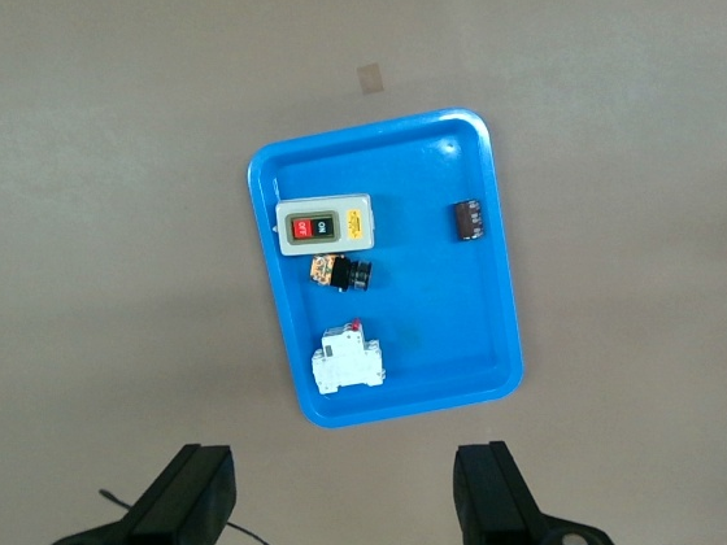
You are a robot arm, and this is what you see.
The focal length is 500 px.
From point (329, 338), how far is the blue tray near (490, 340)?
193 mm
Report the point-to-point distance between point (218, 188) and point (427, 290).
266 mm
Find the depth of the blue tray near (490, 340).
598 mm
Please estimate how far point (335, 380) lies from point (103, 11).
476 mm
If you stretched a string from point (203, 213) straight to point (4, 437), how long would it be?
391 mm
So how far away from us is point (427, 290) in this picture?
590 mm
